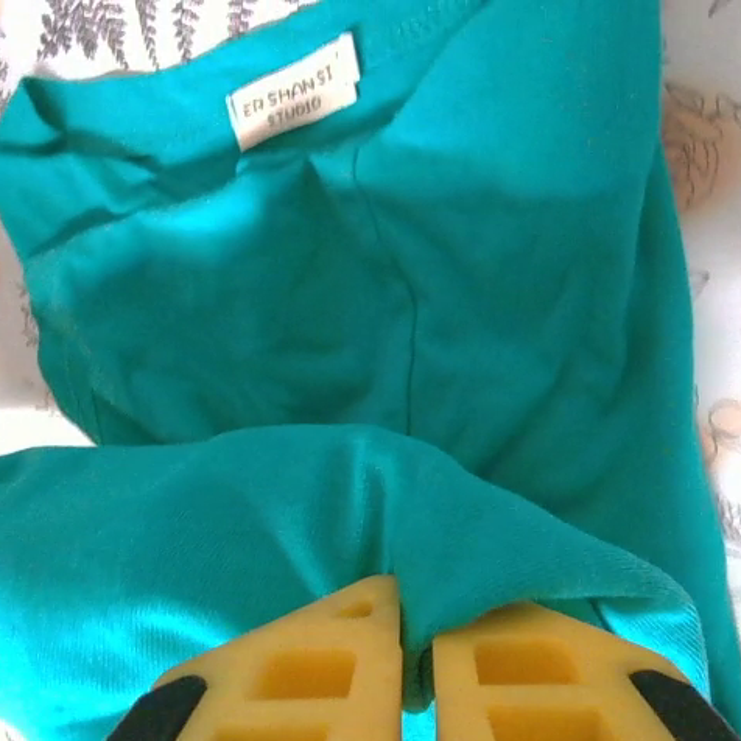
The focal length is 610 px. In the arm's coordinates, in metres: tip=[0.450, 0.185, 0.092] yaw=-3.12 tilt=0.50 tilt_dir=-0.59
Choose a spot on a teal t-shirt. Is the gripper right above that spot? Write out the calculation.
Teal t-shirt: pixel (442, 268)
Spot straight below the gripper: (515, 482)
Offset right in the image ≈ -0.017 m
Offset up in the image ≈ 0.051 m
Image right, in the arm's axes = (cos(yaw), sin(yaw)) = (cos(-3.12), sin(-3.12)) = (-1.000, -0.022)
Image up, in the arm's axes = (-sin(yaw), cos(yaw)) = (0.022, -1.000)
Move = offset right × image right + offset up × image up = -0.017 × (-1.000, -0.022) + 0.051 × (0.022, -1.000) = (0.018, -0.051) m
New position = tip + move = (0.450, 0.185) + (0.018, -0.051) = (0.468, 0.134) m
Length of the move = √(0.018² + (-0.051)²) = 0.054 m
Lined up (within 0.02 m)? 0.054 ≥ 0.02, so no
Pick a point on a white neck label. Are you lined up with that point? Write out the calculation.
White neck label: pixel (312, 89)
Spot straight below the gripper: (515, 482)
Offset right in the image ≈ -0.060 m
Offset up in the image ≈ 0.101 m
Image right, in the arm's axes = (cos(yaw), sin(yaw)) = (cos(-3.12), sin(-3.12)) = (-1.000, -0.022)
Image up, in the arm's axes = (-sin(yaw), cos(yaw)) = (0.022, -1.000)
Move = offset right × image right + offset up × image up = -0.060 × (-1.000, -0.022) + 0.101 × (0.022, -1.000) = (0.062, -0.100) m
New position = tip + move = (0.450, 0.185) + (0.062, -0.100) = (0.512, 0.085) m
Length of the move = √(0.062² + (-0.100)²) = 0.118 m
Lined up (within 0.02 m)? 0.118 ≥ 0.02, so no
